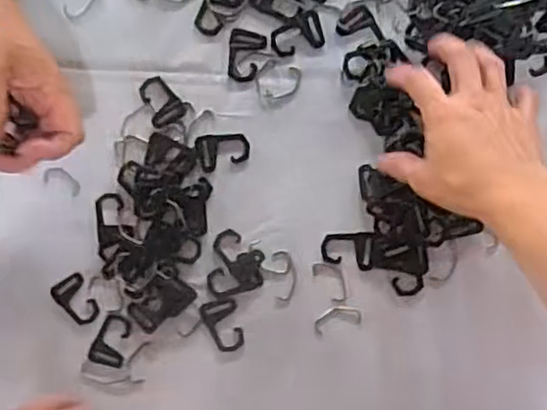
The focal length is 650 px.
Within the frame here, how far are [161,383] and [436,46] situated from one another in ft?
1.081

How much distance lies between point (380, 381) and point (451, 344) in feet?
0.203

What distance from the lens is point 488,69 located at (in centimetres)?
44.8

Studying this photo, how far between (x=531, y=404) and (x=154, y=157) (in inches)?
13.80

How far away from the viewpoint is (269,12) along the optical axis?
541 millimetres

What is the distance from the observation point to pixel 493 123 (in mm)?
411

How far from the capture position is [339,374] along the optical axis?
0.499 m

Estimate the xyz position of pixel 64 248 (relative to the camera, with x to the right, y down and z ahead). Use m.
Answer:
(-0.172, 0.036, 0.528)

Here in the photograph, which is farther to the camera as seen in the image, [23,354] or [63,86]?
[23,354]

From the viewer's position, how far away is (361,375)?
0.497 metres

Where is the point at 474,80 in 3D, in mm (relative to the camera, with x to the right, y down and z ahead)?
(132, -81, 439)

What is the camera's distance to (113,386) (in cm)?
51.2

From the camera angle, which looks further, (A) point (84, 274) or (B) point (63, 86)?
(A) point (84, 274)

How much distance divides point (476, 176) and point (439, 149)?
3.7 cm

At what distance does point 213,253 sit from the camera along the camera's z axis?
0.518m

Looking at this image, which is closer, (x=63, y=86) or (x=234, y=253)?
(x=63, y=86)

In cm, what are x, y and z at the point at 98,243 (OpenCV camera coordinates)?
(-14.4, 3.2, 52.8)

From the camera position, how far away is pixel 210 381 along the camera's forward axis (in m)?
0.506

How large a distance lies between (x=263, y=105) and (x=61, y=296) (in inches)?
8.96

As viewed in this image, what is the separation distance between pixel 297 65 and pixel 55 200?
0.228 meters

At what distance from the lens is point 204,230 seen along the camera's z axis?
52.1cm
